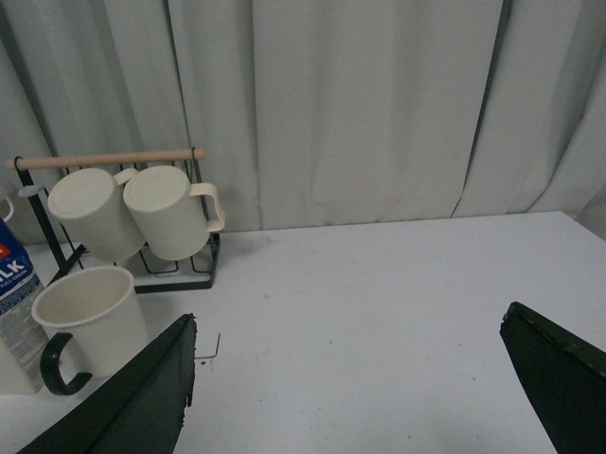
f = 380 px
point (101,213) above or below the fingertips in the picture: Above
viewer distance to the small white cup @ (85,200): 42 cm
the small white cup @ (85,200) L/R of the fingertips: Left
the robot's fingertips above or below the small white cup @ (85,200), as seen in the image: Below
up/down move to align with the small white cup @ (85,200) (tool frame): 11 cm down
